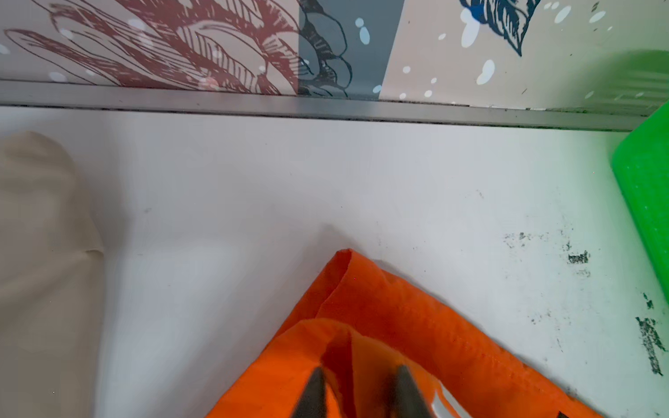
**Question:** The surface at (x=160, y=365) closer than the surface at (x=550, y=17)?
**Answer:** yes

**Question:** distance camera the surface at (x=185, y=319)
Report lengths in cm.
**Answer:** 21.6 centimeters

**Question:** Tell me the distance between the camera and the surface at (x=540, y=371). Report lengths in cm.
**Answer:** 23.4 centimeters

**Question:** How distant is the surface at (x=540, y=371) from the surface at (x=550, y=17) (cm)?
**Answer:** 29.6 centimeters

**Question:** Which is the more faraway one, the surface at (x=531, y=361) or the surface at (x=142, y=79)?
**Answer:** the surface at (x=142, y=79)

